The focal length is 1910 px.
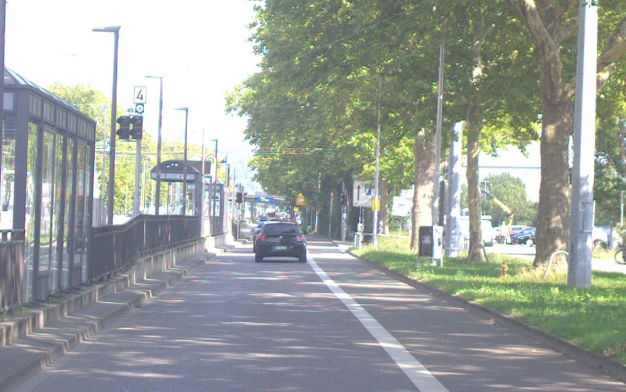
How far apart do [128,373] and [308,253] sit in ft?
152

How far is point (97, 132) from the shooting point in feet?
90.8

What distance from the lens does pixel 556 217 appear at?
4454 cm

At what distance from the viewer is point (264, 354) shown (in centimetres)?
2130

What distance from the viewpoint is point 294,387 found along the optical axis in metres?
17.2

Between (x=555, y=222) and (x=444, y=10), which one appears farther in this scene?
(x=444, y=10)

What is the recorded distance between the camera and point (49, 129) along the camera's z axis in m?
22.7

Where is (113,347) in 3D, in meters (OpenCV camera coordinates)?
(-2.29, 1.73, 21.81)

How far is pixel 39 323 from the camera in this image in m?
20.9

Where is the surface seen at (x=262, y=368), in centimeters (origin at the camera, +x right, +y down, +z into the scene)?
(-50, 171, 1902)

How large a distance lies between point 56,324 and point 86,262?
15.0 feet

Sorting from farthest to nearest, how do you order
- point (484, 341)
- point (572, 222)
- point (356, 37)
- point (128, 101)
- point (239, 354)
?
point (356, 37)
point (572, 222)
point (128, 101)
point (484, 341)
point (239, 354)

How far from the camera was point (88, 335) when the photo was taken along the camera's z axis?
22.3 metres

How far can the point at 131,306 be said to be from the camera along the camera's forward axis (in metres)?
29.1

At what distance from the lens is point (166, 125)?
43.8 m

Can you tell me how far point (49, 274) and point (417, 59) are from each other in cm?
3442

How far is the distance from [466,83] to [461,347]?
33.9 m

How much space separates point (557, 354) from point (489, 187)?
38867 millimetres

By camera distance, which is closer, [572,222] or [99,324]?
[99,324]

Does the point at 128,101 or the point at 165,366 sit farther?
the point at 128,101

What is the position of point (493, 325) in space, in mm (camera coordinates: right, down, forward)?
(2601, 1855, 27686)

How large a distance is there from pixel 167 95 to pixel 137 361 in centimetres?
2414

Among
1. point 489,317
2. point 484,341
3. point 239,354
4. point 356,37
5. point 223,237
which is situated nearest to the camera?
point 239,354
